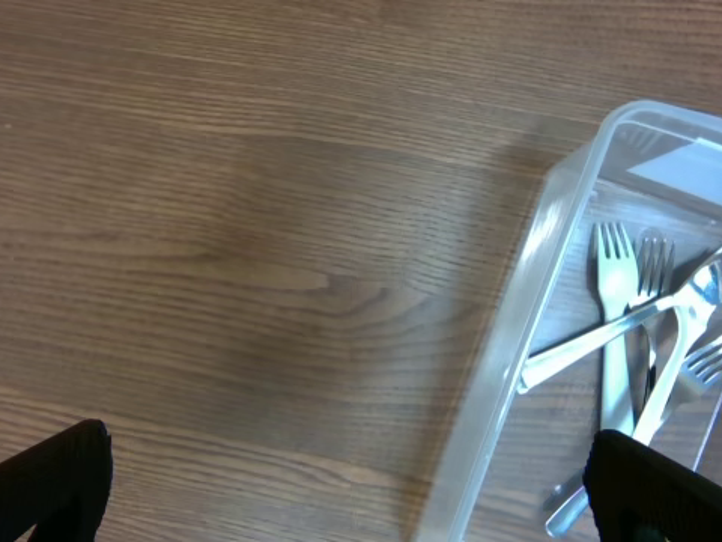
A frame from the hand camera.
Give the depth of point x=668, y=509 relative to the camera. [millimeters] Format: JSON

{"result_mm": 72}

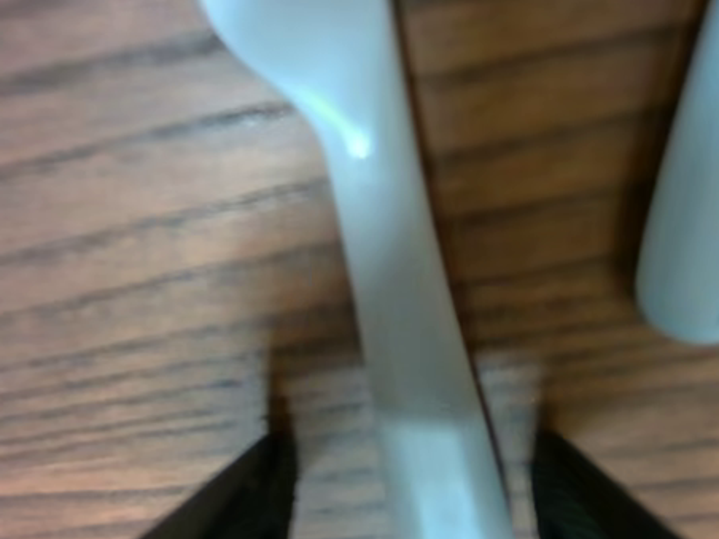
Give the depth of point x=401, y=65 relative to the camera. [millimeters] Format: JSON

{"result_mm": 64}

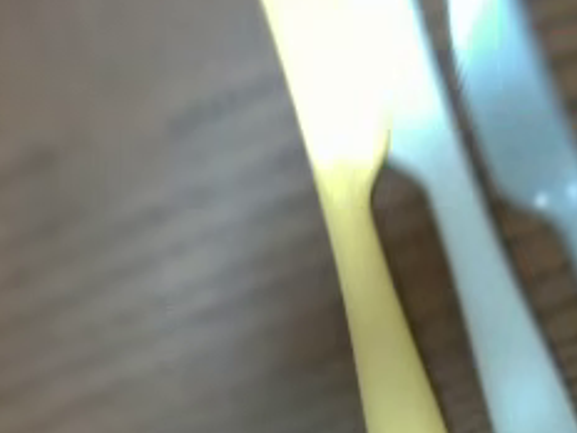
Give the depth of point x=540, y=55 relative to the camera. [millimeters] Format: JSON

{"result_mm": 208}

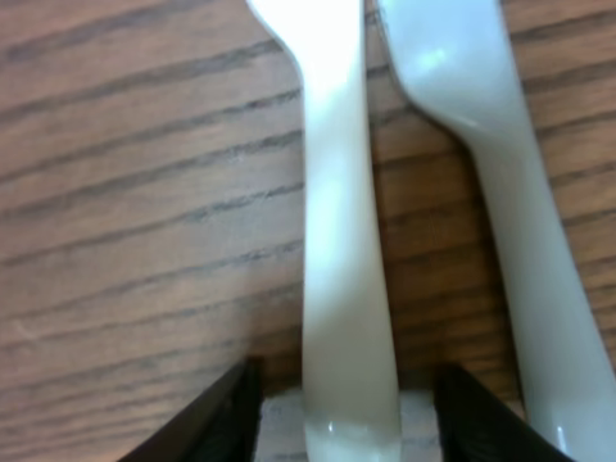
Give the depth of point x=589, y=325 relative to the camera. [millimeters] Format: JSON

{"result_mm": 86}

